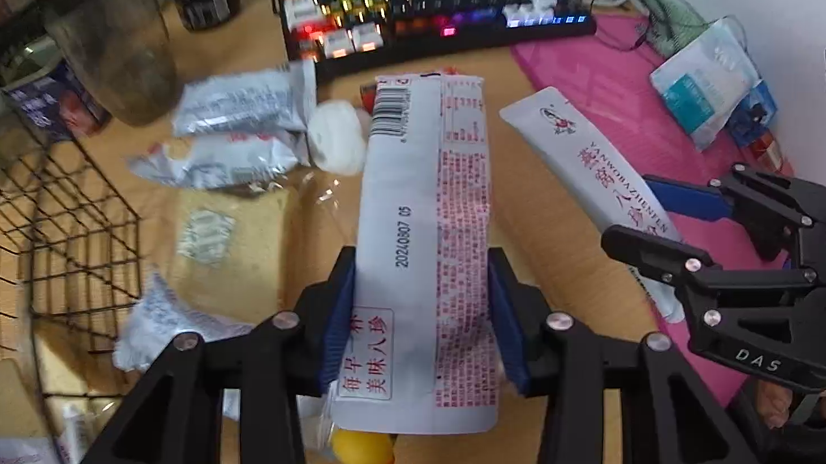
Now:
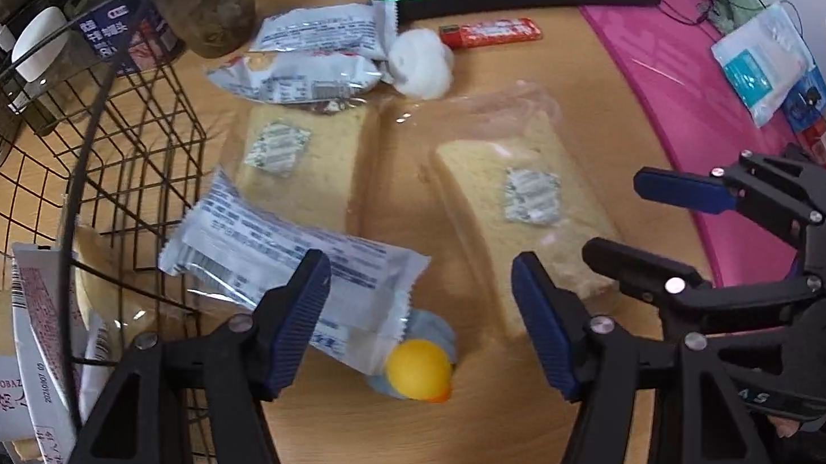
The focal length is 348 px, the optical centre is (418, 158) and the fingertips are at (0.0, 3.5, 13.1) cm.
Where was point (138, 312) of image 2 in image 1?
[106, 405]
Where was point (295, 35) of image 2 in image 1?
[214, 108]
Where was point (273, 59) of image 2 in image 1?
[192, 146]
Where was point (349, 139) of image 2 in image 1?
[273, 226]
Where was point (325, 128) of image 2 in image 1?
[249, 213]
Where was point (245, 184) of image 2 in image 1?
[181, 277]
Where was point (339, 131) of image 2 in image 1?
[262, 218]
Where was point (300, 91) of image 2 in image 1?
[221, 179]
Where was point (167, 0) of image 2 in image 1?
[89, 72]
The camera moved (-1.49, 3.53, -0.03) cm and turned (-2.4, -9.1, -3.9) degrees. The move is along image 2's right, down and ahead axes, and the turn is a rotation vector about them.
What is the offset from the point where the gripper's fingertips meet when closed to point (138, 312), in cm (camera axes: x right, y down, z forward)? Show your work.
Match in image 1: (106, 405)
Lens distortion: too large to triangulate
Depth ≈ 11.8 cm
Right of the camera ≈ -14.0 cm
Down from the camera ≈ 7.7 cm
From the fingertips = (right, down, depth) − fingertips = (-14.0, 7.7, 11.8) − (0.0, 3.5, 13.1) = (-14.0, 4.2, -1.3) cm
Between the fingers? no
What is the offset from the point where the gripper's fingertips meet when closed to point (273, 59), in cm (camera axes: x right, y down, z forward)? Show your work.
Match in image 1: (192, 146)
Lens distortion: too large to triangulate
Depth ≈ 18.0 cm
Right of the camera ≈ -8.2 cm
Down from the camera ≈ -5.6 cm
From the fingertips = (right, down, depth) − fingertips = (-8.2, -5.6, 18.0) − (0.0, 3.5, 13.1) = (-8.2, -9.1, 4.9) cm
Between the fingers? no
